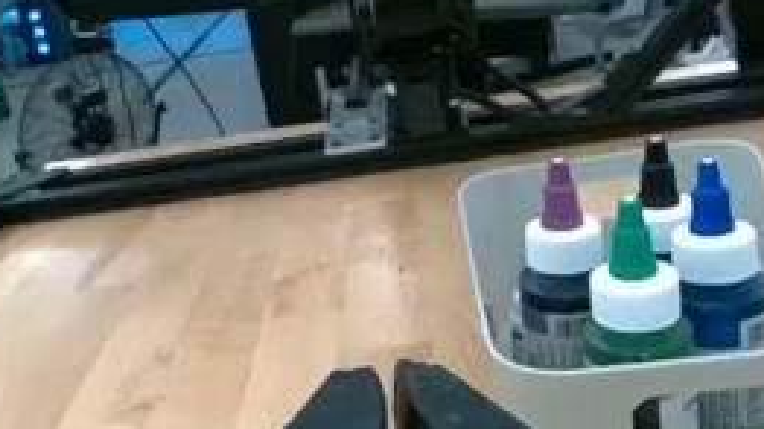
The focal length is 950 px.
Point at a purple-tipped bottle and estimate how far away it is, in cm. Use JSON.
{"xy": [552, 313], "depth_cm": 34.7}
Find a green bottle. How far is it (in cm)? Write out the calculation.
Location: (642, 331)
Edge pixels: (640, 202), (640, 360)
Size in the image = 360 − 202 = 158 px
Actual size ≈ 5.2 cm
Distance = focal length × actual size ÷ size in the image = 950 × 5.2 ÷ 158 = 31.3 cm
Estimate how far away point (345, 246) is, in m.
0.650
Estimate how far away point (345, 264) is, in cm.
62.3
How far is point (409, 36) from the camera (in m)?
0.732
